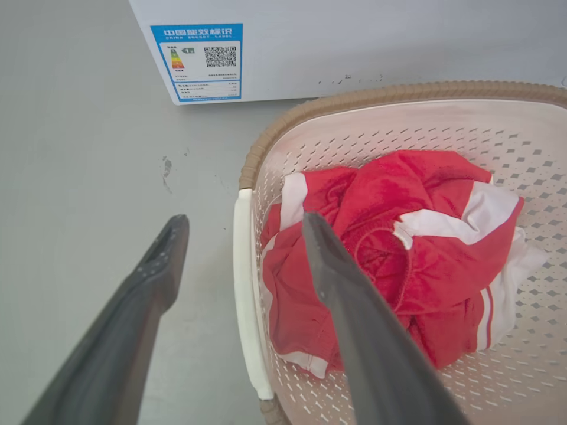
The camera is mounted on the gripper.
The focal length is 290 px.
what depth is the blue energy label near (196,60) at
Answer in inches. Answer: 10.1 in.
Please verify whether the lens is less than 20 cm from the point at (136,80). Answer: No.
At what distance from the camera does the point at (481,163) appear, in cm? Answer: 31.4 cm.
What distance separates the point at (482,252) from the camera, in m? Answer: 0.280 m.
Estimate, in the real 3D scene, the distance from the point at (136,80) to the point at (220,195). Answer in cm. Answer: 19.9 cm.
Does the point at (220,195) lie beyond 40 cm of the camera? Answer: No.
